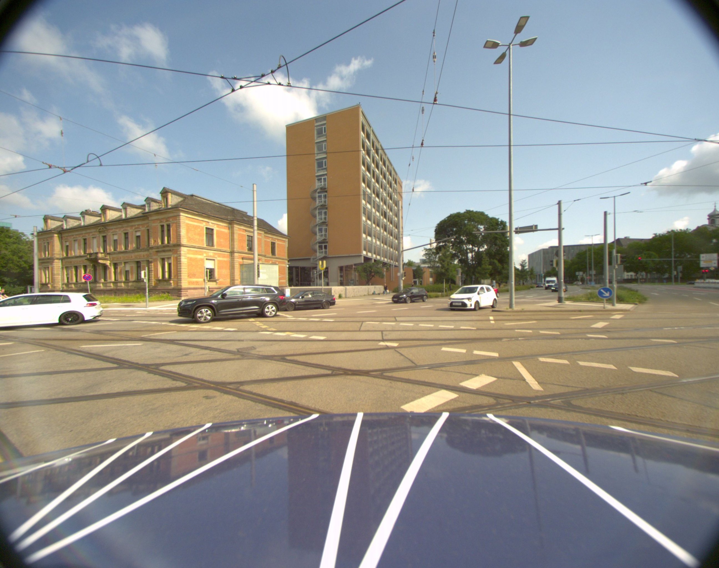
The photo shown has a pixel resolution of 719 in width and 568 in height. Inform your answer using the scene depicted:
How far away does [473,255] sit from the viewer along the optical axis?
6202 cm

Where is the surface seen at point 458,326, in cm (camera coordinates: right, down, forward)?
(361, 145, 936)

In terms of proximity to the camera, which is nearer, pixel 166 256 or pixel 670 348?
pixel 670 348

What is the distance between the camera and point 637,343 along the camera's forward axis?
6519 millimetres

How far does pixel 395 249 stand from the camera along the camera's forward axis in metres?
78.4

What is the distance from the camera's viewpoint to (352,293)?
3262 centimetres

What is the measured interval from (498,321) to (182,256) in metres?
33.2

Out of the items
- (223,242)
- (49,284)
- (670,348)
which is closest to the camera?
(670,348)

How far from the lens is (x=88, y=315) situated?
1095 cm

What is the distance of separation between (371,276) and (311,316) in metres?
37.6

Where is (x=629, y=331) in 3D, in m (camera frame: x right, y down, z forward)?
(8.51, 1.42, 8.01)

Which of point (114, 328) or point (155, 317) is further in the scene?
point (155, 317)

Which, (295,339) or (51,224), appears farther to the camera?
(51,224)

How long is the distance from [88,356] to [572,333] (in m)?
13.4

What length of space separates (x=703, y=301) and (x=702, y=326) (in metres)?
17.1

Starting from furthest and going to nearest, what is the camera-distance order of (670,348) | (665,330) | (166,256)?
1. (166,256)
2. (665,330)
3. (670,348)

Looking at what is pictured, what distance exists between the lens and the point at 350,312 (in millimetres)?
16282

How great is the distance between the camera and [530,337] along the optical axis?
7416mm

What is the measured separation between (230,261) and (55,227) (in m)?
33.1

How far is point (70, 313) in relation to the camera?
10567mm

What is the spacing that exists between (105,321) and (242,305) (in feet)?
24.7

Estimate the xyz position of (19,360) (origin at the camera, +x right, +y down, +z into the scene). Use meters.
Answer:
(-8.11, 1.74, 5.99)

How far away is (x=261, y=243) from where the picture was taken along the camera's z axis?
133 ft
